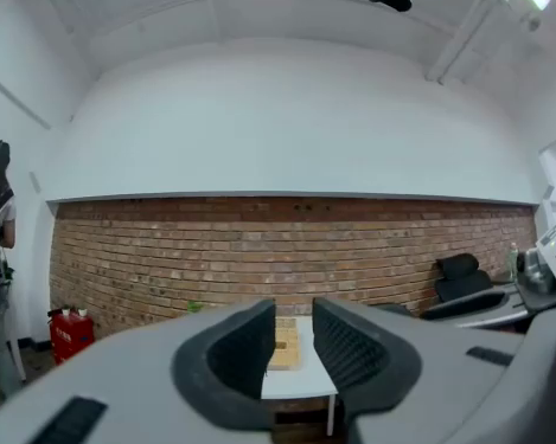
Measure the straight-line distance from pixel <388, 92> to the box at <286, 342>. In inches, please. I'd say 69.6 inches.
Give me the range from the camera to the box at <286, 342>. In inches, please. 19.3 inches.
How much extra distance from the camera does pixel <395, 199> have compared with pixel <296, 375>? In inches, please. 24.8 inches more distance.
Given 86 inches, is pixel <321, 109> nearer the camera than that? yep
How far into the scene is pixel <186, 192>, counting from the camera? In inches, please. It's roughly 37.3 inches from the lens.
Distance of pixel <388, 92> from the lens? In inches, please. 43.0 inches or so.
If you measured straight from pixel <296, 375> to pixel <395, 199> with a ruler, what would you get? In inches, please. It comes to 44.5 inches.
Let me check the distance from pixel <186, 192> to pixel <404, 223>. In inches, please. Around 53.4 inches, point to point.
